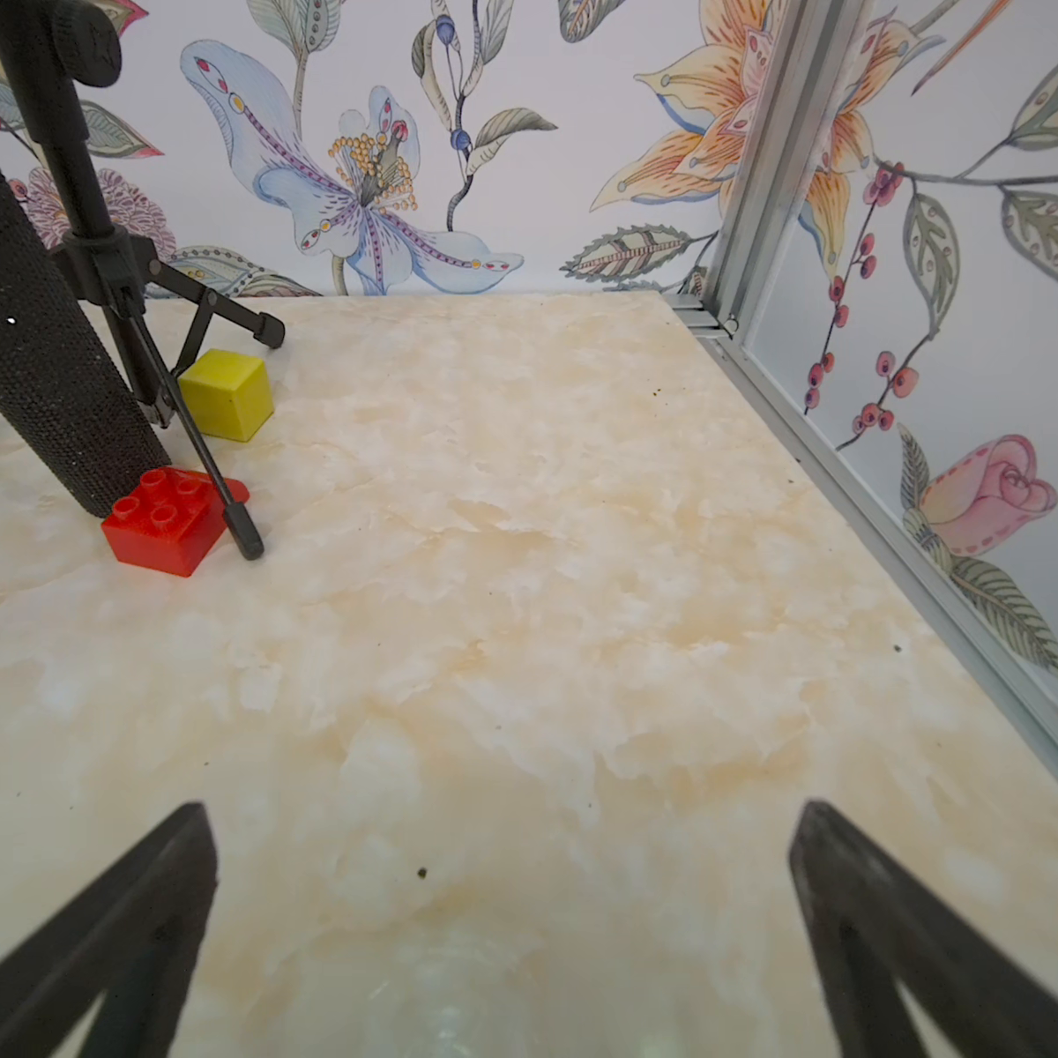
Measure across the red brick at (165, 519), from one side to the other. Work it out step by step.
Physical size: about 3.8 cm
Edges: (135, 489), (203, 557)
Size in pixels = sqrt((203 - 135)^2 + (557 - 489)^2) = 96 px
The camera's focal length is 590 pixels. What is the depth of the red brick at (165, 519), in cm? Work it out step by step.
Distance = focal length * physical size / size in pixels = 590 * 3.8 / 96 = 23.4 cm
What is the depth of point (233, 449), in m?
0.292
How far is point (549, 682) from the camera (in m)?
0.214
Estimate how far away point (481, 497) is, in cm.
28.2
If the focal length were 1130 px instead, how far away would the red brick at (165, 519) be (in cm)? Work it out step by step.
Distance = focal length * physical size / size in pixels = 1130 * 3.8 / 96 = 44.7 cm
